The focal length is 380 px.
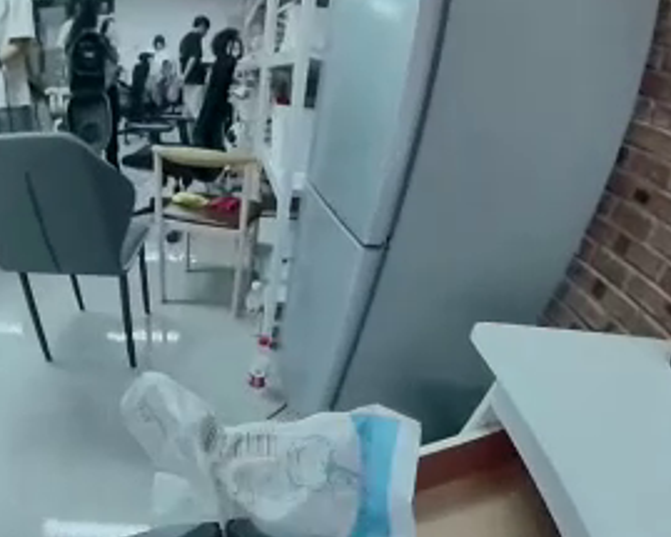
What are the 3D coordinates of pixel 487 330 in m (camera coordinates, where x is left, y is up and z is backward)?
(-0.203, -0.077, -0.508)

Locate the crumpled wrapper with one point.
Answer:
(280,455)

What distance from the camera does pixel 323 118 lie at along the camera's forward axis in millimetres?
1089

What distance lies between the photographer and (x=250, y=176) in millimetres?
1486

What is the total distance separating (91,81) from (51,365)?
2071mm

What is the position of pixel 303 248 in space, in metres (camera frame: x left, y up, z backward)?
(0.104, 0.067, -1.260)

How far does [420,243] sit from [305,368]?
1.761 feet

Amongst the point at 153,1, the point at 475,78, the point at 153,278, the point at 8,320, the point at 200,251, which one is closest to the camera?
the point at 475,78

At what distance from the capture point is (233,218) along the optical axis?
163.7 cm

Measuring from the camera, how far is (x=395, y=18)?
0.678 meters

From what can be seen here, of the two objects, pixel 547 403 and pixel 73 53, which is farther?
pixel 73 53

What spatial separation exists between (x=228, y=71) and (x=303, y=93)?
1.382 metres

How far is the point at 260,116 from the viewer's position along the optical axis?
219.5 centimetres

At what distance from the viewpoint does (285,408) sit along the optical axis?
1356 mm

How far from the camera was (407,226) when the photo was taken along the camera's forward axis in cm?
81.6

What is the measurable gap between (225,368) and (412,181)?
41.62 inches

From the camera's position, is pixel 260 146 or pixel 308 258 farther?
pixel 260 146

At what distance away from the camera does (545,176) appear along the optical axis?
0.862 m
